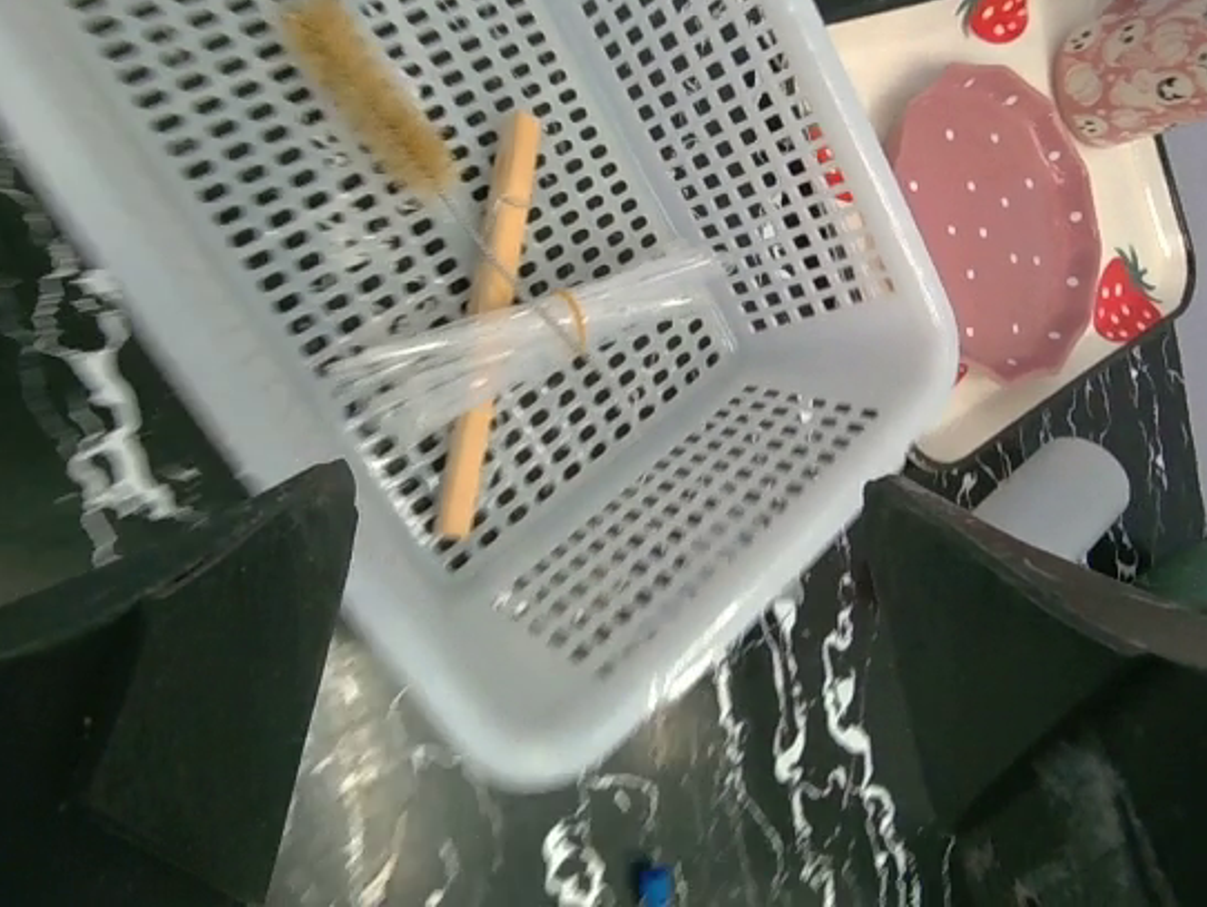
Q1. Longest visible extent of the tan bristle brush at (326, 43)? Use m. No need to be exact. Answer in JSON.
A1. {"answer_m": 0.09}

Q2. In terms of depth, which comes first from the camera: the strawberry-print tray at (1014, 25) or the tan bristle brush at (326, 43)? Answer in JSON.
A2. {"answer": "tan bristle brush"}

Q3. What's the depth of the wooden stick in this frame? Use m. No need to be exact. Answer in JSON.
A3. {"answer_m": 0.36}

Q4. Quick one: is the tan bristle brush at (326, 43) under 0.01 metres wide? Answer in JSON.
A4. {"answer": false}

